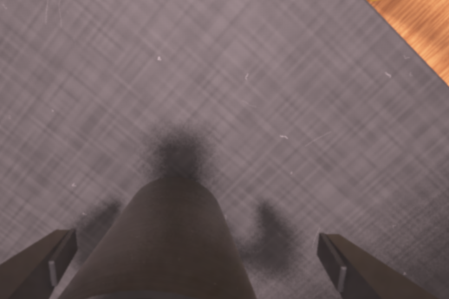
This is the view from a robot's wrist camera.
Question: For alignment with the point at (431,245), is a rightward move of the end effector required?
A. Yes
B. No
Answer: A. Yes

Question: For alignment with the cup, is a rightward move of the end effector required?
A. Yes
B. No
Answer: B. No

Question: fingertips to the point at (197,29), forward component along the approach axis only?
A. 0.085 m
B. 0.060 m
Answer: A. 0.085 m

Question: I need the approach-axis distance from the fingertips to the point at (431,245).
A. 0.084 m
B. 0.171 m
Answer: A. 0.084 m

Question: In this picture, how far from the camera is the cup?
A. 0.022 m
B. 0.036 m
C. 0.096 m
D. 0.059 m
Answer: C. 0.096 m

